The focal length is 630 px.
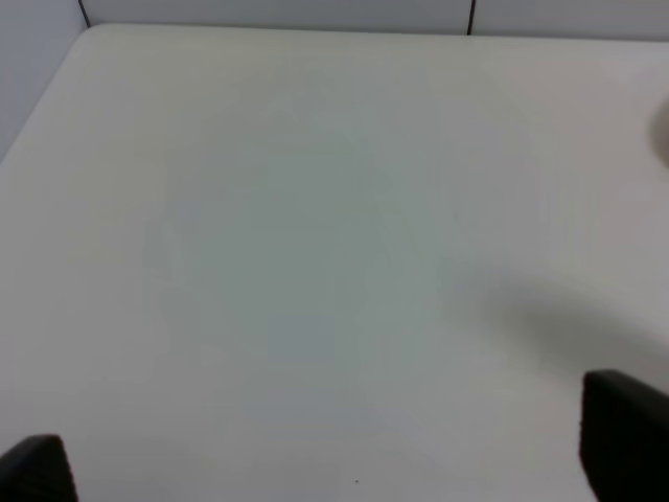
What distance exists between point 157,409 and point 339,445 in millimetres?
111

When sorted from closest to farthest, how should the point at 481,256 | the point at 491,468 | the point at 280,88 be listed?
the point at 491,468 < the point at 481,256 < the point at 280,88

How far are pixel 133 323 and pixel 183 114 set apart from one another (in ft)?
0.74

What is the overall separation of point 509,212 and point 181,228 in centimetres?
24.9

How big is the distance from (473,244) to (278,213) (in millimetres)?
148

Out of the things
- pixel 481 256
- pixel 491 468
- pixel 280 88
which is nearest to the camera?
pixel 491 468

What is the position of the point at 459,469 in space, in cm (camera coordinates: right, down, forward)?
(7.0, 12.3, 35.5)

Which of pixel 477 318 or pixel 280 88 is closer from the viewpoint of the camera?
pixel 477 318

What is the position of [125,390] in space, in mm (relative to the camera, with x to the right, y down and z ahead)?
(-126, 87, 390)

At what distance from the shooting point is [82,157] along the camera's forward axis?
53.6 centimetres

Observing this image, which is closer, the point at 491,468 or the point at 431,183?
the point at 491,468

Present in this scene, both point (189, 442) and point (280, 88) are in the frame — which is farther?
point (280, 88)

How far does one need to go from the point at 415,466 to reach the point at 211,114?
35.8 cm

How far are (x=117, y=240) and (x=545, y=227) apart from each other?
317 millimetres

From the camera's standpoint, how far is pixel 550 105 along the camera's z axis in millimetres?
571

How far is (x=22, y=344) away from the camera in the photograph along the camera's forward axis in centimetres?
41.3

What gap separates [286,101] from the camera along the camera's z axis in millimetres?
582

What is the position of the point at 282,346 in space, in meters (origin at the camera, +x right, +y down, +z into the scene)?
(-0.032, 0.064, 0.409)

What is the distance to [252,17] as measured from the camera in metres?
0.66

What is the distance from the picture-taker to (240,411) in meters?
0.38

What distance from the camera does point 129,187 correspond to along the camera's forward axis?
1.674 feet

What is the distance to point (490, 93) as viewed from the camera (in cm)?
58.5

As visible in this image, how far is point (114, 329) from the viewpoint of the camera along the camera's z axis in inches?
16.51
